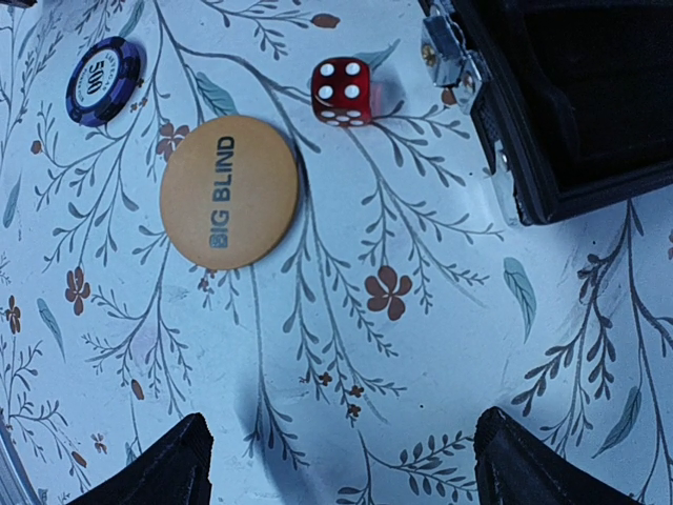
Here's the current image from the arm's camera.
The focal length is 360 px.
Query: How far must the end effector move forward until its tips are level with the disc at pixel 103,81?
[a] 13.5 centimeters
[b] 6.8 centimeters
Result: [b]
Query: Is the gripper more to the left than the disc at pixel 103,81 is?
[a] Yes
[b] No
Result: [b]
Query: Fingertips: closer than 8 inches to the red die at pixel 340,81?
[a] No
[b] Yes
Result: [b]
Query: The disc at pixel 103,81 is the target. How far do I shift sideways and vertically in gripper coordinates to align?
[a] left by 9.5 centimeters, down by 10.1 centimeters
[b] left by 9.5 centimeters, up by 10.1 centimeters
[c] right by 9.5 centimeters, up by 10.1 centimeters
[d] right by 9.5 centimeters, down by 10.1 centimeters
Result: [b]
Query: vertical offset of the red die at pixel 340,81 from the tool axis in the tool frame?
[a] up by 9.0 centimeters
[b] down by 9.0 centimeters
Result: [a]
